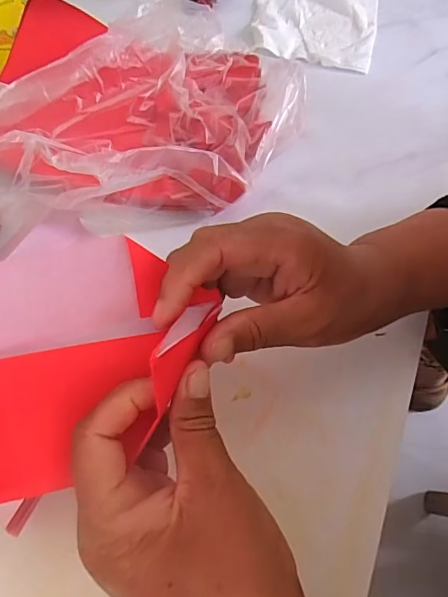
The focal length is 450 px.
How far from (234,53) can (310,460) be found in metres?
0.36

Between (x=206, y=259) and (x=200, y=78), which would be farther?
(x=200, y=78)

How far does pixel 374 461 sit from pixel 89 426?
19.8cm

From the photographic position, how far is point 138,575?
162mm

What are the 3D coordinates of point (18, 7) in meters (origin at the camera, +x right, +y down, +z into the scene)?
(-0.212, -0.299, 0.436)

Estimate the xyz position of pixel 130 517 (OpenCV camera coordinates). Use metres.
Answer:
(-0.036, 0.084, 0.171)

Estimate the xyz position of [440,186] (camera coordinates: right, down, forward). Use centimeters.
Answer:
(17.8, -9.4, 39.5)

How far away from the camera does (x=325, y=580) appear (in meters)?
0.26

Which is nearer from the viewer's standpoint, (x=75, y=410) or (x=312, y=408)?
(x=75, y=410)

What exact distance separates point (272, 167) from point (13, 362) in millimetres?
276

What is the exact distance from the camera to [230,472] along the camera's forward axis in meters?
0.19

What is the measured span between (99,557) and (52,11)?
45.1cm

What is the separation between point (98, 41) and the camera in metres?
0.33

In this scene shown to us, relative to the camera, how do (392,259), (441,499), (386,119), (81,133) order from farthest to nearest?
(441,499) → (386,119) → (81,133) → (392,259)

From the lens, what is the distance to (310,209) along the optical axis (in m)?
0.39

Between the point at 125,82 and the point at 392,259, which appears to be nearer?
the point at 392,259

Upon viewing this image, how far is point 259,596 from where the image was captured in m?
0.17

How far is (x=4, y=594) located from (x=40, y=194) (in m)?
0.26

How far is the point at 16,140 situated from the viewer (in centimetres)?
31.2

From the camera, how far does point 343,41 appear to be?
1.569 ft

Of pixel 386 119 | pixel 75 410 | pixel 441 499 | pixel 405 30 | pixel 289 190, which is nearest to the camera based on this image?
pixel 75 410

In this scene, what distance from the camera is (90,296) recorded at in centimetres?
20.4

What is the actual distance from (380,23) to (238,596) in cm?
53.4
